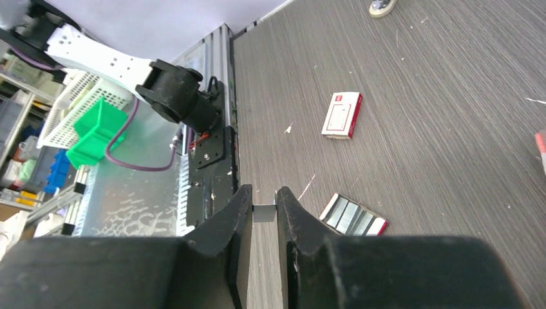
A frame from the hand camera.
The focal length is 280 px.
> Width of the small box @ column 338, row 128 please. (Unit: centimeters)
4.1
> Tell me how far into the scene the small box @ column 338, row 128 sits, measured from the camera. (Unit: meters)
0.377
